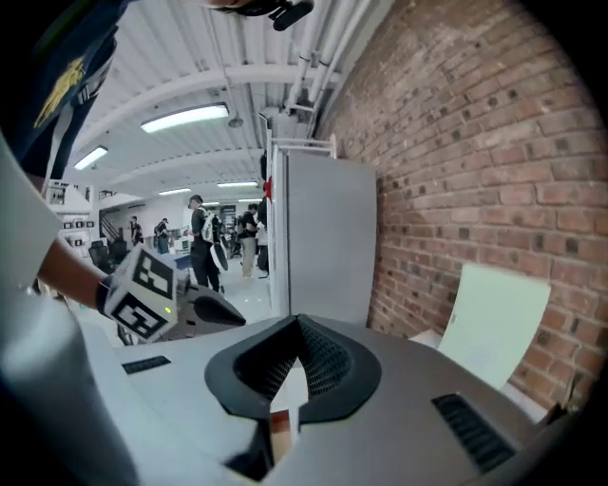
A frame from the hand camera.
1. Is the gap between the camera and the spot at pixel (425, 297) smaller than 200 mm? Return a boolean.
false
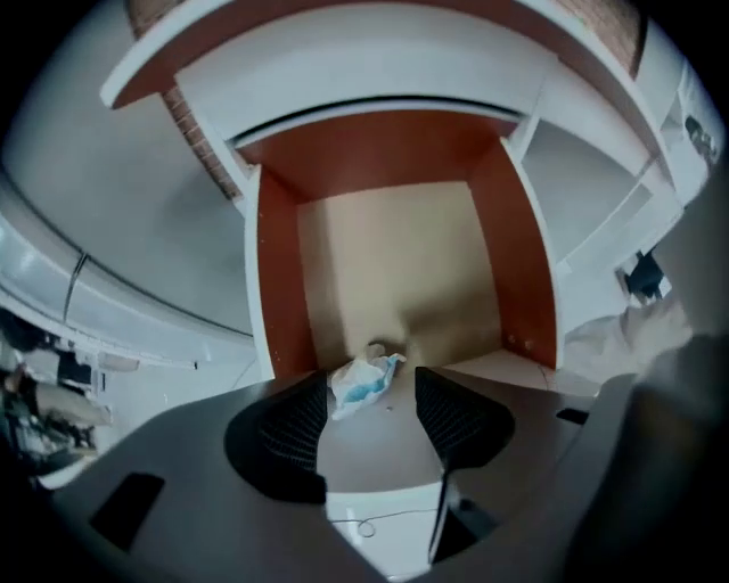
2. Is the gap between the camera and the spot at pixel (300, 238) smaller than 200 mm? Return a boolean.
false
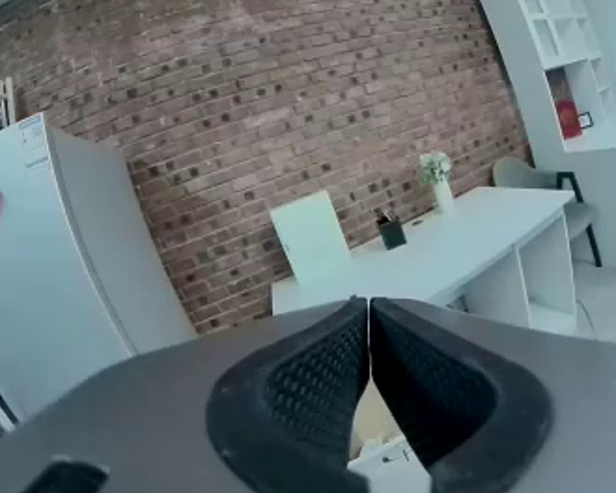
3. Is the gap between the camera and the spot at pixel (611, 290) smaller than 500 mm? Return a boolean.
false
